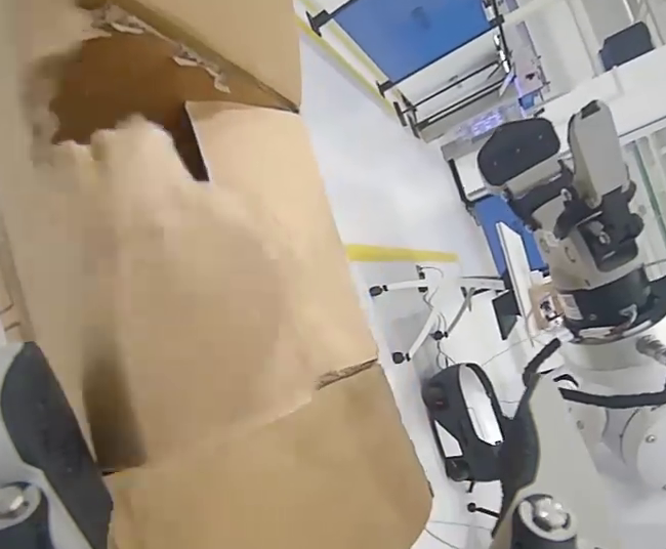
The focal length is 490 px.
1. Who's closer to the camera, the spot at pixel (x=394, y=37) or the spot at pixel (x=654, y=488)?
spot at pixel (x=654, y=488)
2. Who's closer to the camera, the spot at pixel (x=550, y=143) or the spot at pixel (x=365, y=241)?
spot at pixel (x=550, y=143)
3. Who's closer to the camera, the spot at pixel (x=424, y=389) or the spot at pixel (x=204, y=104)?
spot at pixel (x=204, y=104)
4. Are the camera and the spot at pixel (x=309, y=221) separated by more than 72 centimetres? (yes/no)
no
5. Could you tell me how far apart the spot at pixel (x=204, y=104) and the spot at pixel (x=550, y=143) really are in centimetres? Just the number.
25.5
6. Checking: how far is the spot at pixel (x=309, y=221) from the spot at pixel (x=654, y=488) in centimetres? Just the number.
32.3
